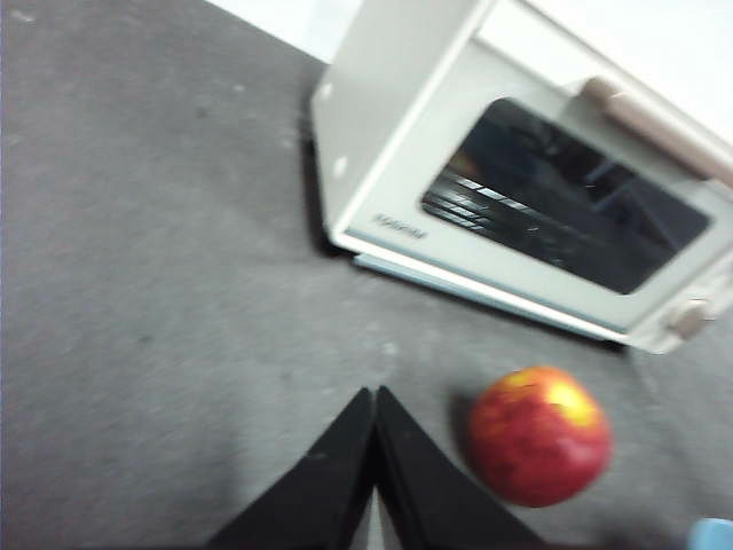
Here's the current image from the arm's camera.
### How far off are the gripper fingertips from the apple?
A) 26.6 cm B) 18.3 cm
B)

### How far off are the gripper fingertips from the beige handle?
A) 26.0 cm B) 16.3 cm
A)

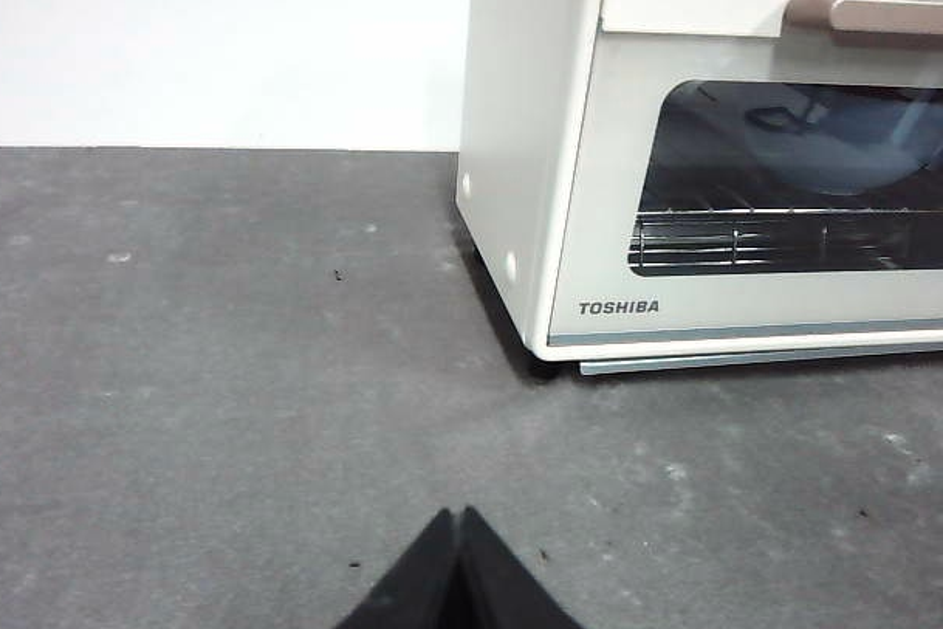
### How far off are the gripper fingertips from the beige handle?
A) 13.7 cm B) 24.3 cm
B)

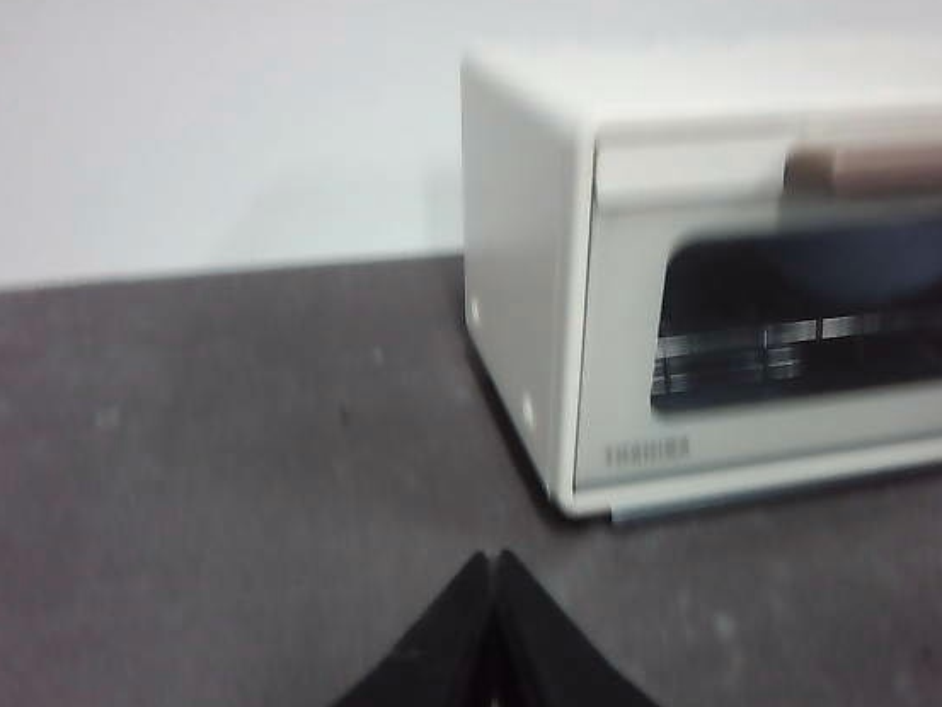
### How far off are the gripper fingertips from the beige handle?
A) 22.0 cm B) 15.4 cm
A)

